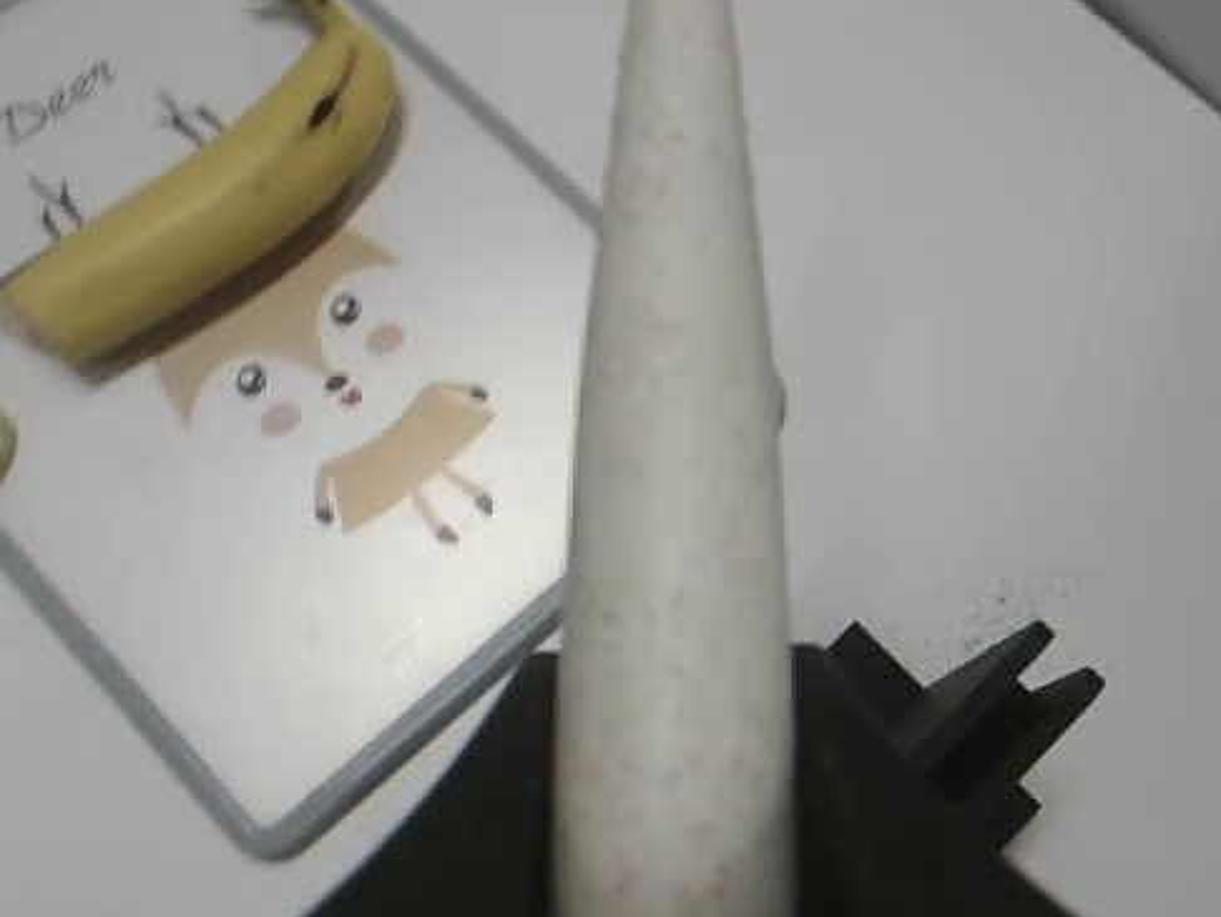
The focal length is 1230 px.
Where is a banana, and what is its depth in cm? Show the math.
Position in the image: (249, 187)
Edges: (74, 362), (345, 13)
Size in pixels = √((345 − 74)² + (362 − 13)²) = 442 px
Real size ≈ 15.0 cm
Distance = focal length × real size ÷ size in pixels = 1230 × 15.0 ÷ 442 = 41.7 cm
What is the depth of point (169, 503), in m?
0.394
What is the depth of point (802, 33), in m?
0.463
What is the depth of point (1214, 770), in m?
0.390
